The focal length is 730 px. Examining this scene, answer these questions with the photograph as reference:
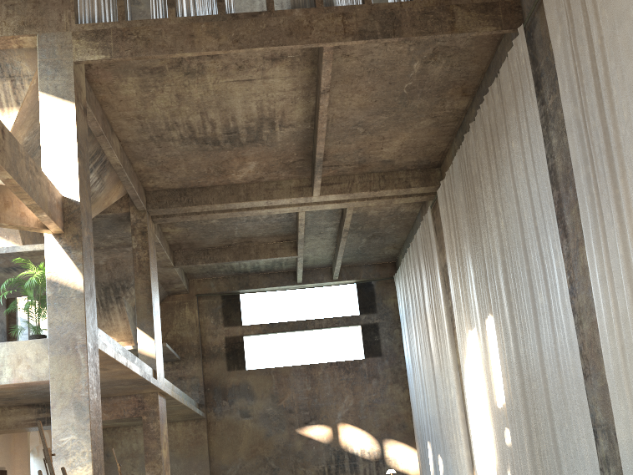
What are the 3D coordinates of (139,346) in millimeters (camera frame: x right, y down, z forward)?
(-4621, 2830, 19009)

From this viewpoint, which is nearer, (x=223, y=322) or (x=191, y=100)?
(x=191, y=100)

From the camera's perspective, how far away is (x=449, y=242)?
1945 cm

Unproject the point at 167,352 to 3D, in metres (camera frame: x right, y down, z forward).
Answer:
(-5.36, 4.13, 26.08)

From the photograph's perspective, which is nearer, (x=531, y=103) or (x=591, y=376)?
(x=591, y=376)

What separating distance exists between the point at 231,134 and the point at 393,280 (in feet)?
44.5

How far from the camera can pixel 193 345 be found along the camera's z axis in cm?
2822

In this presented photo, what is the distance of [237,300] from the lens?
95.7 ft

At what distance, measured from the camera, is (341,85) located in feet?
52.9

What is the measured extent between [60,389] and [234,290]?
690 inches

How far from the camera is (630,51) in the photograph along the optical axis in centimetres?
962

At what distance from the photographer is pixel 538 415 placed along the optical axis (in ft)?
44.2

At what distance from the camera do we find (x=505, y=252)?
14.9m

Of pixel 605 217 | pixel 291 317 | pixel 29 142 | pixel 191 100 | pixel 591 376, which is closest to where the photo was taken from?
pixel 605 217

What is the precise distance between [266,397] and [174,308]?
5020mm

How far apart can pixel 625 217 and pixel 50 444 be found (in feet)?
60.7

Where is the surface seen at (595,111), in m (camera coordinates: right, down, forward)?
(3.89, -1.73, 10.55)

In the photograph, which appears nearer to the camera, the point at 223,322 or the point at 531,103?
the point at 531,103

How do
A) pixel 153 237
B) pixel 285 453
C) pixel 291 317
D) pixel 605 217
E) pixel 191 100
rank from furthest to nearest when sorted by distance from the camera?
pixel 291 317 → pixel 285 453 → pixel 153 237 → pixel 191 100 → pixel 605 217

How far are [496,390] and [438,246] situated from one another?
6.14m

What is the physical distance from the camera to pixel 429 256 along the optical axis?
22.0 m

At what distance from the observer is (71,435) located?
11248mm

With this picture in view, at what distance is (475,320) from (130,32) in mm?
9788
